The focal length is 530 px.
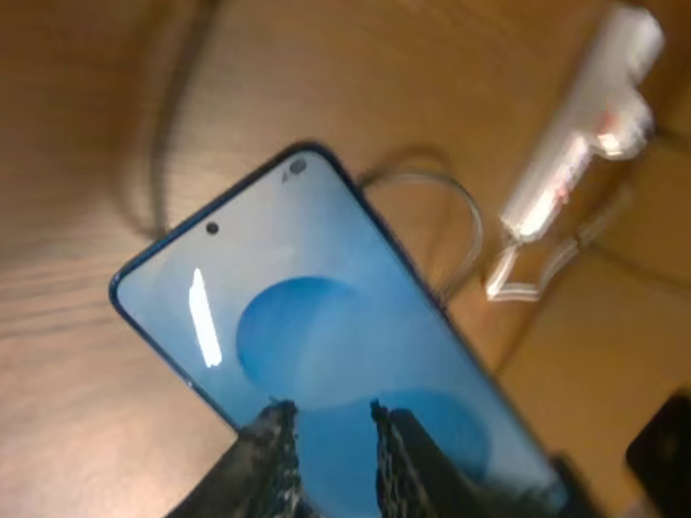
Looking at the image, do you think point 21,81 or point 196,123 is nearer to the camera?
point 21,81

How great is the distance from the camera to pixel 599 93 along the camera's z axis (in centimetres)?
43.1

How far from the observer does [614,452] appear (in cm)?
83.8

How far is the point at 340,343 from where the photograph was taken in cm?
16.0

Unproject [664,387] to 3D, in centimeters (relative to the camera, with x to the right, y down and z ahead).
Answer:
(47.4, 19.1, 77.8)

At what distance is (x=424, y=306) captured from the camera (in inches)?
6.31

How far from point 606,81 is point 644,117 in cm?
4.3

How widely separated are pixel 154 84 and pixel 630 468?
23.9cm

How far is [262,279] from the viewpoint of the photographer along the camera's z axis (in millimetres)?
150

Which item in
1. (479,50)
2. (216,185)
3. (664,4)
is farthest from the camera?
(664,4)

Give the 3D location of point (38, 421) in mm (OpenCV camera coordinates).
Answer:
(-138, 73, 236)

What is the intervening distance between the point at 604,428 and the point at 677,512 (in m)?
0.739

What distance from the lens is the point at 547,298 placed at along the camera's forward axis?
87.0cm

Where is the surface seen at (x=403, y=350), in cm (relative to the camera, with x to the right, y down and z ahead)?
(1.8, 2.8, 16.4)

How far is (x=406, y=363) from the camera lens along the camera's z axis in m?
0.165

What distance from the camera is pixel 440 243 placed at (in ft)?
1.420

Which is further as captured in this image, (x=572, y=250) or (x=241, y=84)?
(x=572, y=250)

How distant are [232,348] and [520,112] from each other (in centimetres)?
32.5

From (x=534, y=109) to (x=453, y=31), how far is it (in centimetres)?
15.9

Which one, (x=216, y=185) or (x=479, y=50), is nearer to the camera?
(x=216, y=185)

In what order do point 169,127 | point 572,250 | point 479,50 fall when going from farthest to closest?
point 572,250
point 479,50
point 169,127

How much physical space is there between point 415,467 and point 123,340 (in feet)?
0.666

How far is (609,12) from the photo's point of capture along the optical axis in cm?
40.8
